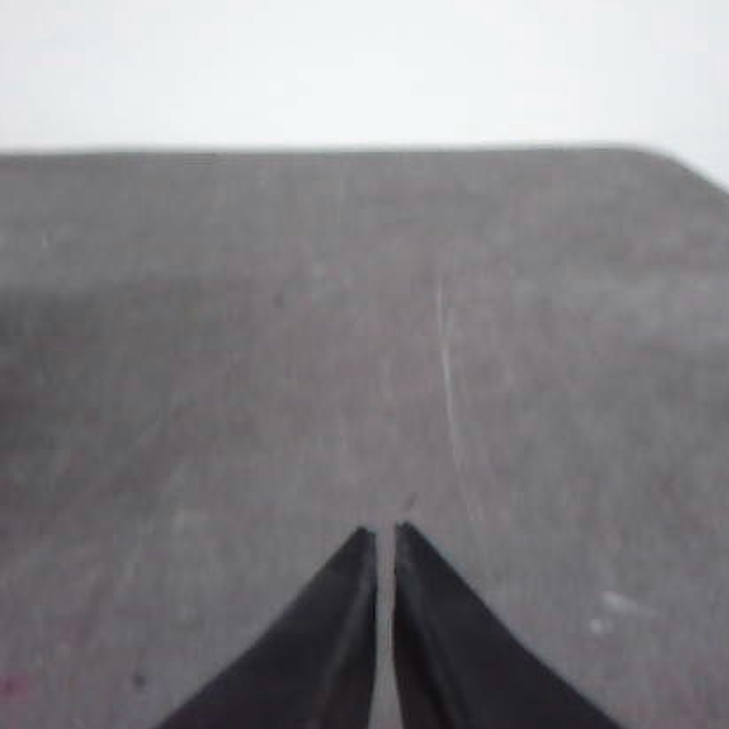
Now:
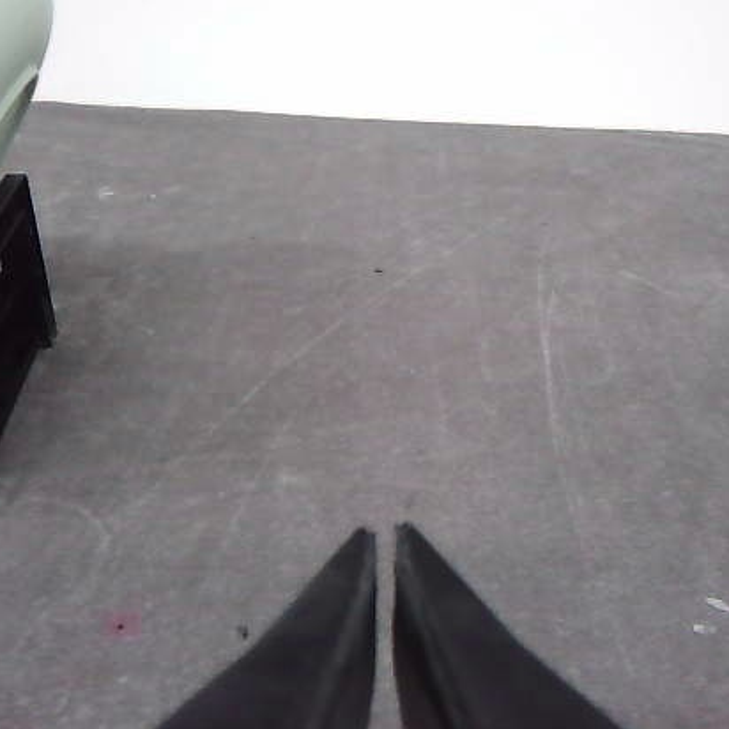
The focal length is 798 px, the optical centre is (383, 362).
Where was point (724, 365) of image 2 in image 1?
[616, 367]
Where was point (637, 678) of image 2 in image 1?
hidden
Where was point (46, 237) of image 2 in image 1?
out of view
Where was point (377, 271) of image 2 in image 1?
[277, 301]
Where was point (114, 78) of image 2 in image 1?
[1, 124]
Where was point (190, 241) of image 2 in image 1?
[83, 284]
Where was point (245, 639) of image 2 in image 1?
[140, 688]
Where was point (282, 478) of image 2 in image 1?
[179, 518]
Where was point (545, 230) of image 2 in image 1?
[443, 249]
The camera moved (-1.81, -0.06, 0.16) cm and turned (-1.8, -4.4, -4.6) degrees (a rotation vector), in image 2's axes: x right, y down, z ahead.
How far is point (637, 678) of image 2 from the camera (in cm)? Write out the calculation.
In image 1: hidden, so can't triangulate
Depth ≈ 24.2 cm
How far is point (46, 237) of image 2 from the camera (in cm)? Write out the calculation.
In image 1: out of view, so can't triangulate
Depth ≈ 45.8 cm
